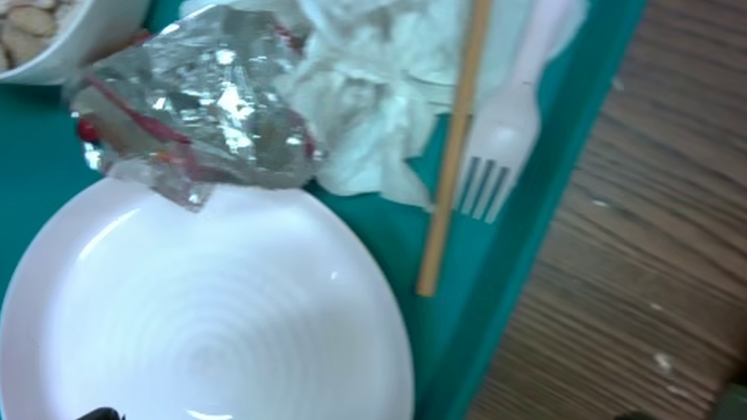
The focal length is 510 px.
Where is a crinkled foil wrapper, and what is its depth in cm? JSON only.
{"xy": [183, 112], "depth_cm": 18.2}
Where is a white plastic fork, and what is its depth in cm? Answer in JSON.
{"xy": [506, 120], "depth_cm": 20.1}
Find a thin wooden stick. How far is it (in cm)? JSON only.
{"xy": [482, 0], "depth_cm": 19.8}
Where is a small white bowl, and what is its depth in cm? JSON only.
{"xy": [103, 30], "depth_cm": 20.9}
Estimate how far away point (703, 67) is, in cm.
20.5
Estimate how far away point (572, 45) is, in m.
0.206
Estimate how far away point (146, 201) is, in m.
0.229
